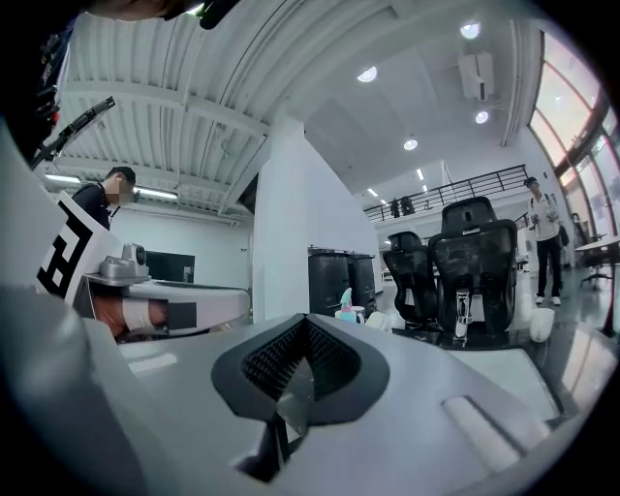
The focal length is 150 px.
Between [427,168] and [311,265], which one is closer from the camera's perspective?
[311,265]

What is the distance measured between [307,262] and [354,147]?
18.900ft

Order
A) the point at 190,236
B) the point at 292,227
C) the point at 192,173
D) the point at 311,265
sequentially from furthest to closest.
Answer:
the point at 190,236 → the point at 192,173 → the point at 311,265 → the point at 292,227

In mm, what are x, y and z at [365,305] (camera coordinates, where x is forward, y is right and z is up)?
(1769, 728, -791)

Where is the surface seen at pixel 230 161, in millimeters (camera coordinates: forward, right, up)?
(2061, -1327, 1395)

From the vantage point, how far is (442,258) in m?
0.703

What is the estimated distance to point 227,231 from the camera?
3.985 m

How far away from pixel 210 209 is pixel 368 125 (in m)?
5.601

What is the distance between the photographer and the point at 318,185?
8.288 feet

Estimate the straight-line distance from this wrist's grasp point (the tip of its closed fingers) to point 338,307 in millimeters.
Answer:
1375

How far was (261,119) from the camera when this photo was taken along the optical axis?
4.653 ft

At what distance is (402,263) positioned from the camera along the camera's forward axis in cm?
118.4

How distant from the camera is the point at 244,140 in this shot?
1.712 metres

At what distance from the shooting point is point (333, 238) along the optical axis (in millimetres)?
2349

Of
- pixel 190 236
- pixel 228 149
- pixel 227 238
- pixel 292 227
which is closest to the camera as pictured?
pixel 292 227

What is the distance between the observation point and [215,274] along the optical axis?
3544 mm

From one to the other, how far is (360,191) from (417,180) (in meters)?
2.631

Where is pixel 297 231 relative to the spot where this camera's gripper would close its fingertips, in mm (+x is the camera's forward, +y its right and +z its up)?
(930, -80, 155)

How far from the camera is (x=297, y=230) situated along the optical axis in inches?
40.85

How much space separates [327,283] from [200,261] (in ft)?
12.139

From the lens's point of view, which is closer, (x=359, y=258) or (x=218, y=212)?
(x=359, y=258)

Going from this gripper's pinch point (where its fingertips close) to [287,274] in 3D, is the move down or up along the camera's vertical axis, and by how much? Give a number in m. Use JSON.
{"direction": "down", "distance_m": 0.135}

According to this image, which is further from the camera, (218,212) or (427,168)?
(427,168)

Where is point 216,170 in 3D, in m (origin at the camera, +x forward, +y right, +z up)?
(2.236, -1.703, 1.354)

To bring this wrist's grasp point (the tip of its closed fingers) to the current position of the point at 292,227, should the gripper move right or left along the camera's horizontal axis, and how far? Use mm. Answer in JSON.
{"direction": "left", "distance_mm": 118}

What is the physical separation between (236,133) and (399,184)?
6.650 m

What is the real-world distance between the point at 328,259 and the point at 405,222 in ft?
16.068
